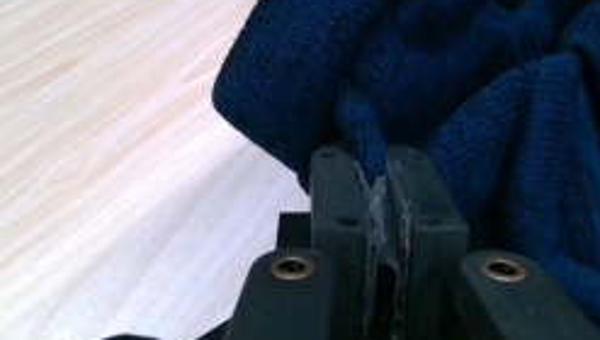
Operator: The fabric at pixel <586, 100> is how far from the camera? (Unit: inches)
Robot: Depth: 4.6 in.
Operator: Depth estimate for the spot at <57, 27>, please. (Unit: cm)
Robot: 31.9 cm.
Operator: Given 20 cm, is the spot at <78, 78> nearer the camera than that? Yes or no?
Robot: No.
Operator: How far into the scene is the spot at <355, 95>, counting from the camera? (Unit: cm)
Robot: Roughly 9.6 cm from the viewpoint.
